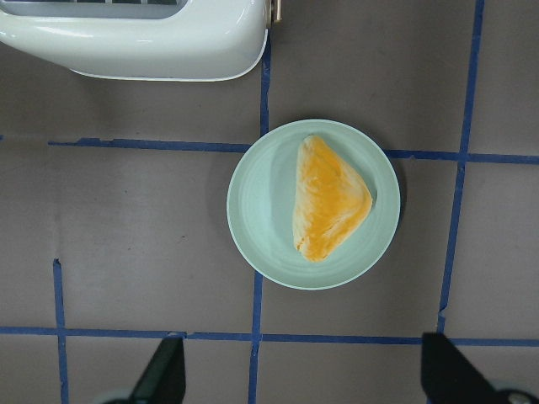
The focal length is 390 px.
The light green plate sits 46 centimetres from the camera.
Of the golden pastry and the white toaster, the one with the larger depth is the golden pastry.
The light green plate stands 2 centimetres high.
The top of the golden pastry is 5 centimetres above the table.
